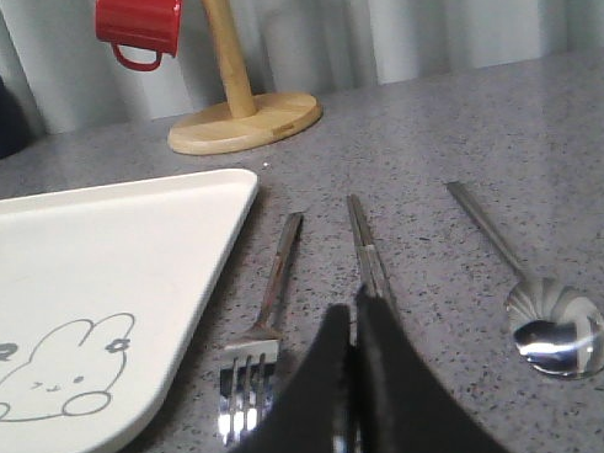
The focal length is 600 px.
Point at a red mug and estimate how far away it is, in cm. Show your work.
Pixel: (138, 0)
Opposite edges: (95, 14), (178, 24)
Span in the image = √((178 − 95)² + (24 − 14)²) = 84 px
Physical span ≈ 6.7 cm
Depth = focal length × physical span / span in the image = 600 × 6.7 / 84 = 47.9 cm
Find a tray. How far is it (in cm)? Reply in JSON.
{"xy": [86, 283], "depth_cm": 35.1}
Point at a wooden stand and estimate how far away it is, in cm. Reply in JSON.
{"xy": [247, 121], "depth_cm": 56.6}
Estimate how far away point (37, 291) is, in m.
0.35
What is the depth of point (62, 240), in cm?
41.3
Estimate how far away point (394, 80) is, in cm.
65.5
